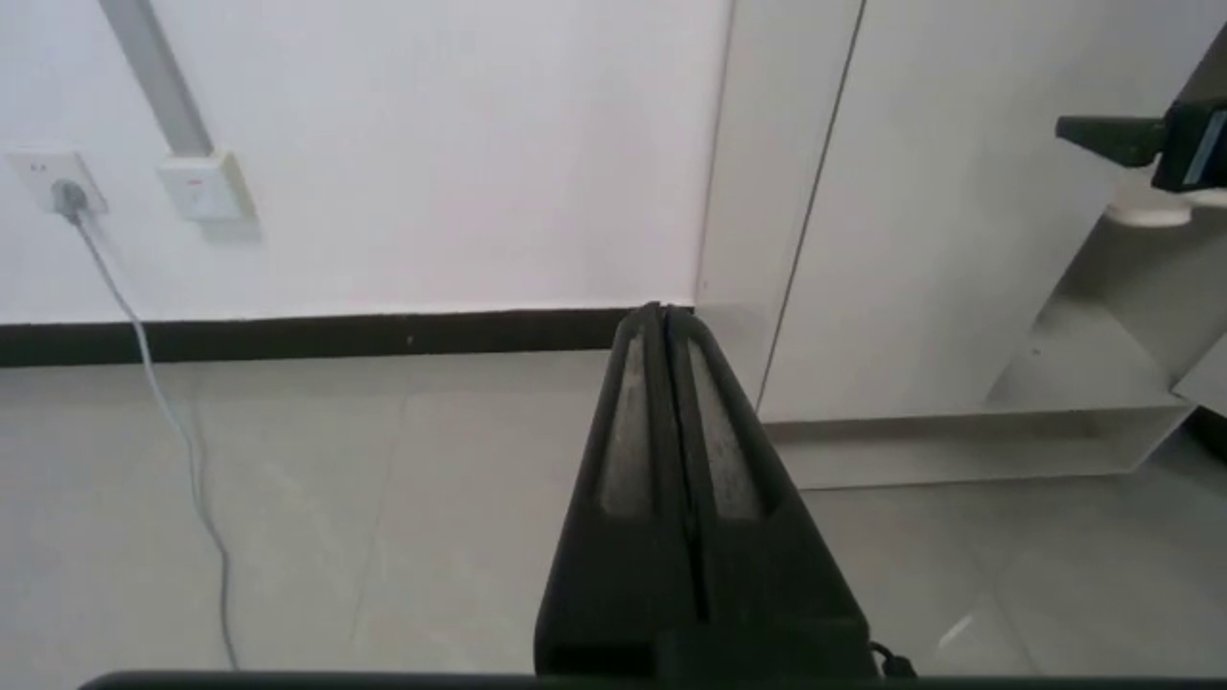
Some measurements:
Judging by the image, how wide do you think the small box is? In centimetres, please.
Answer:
5.5
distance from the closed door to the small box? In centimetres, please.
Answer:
53.6
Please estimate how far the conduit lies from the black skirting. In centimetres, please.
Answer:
25.9
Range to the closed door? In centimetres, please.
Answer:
33.6
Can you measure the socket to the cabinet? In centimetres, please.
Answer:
54.3
